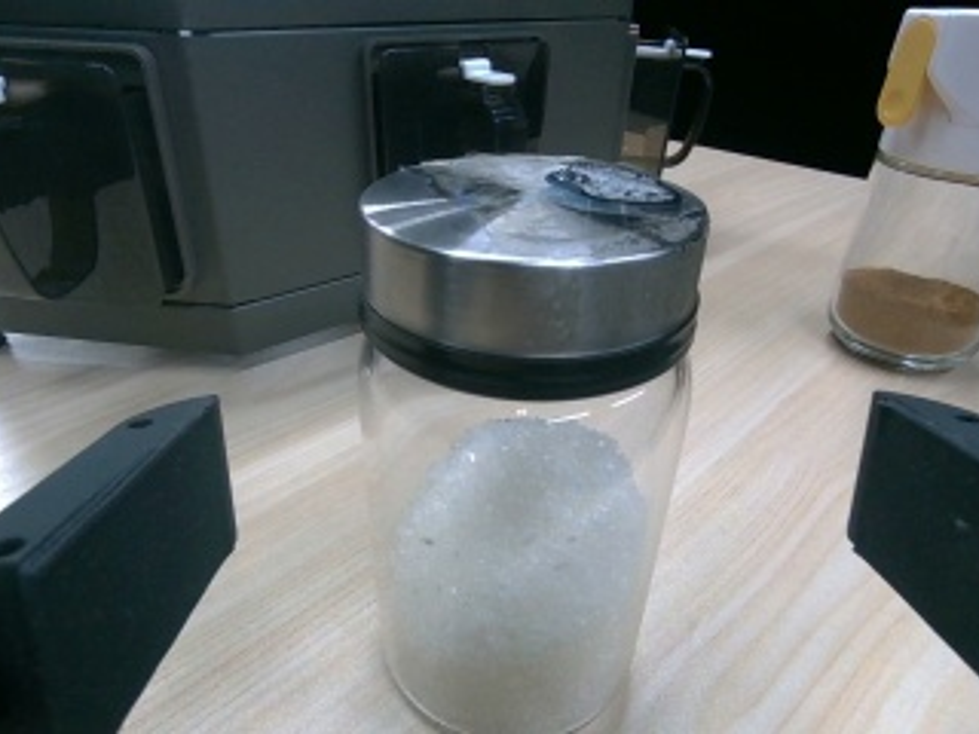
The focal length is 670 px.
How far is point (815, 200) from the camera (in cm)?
49.9
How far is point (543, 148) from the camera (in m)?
0.306
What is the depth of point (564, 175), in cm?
11.2
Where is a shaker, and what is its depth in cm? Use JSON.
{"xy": [533, 252], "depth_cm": 8.4}
